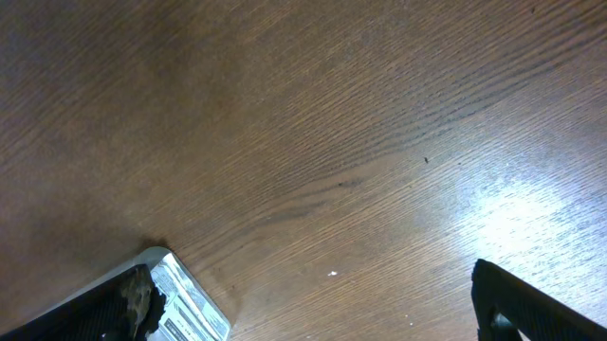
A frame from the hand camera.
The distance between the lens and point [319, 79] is 0.231 meters.
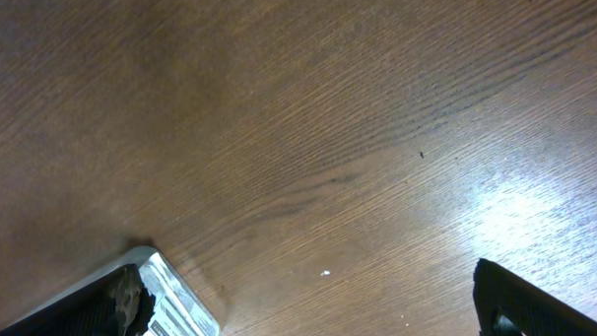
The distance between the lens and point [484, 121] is 0.232 meters.
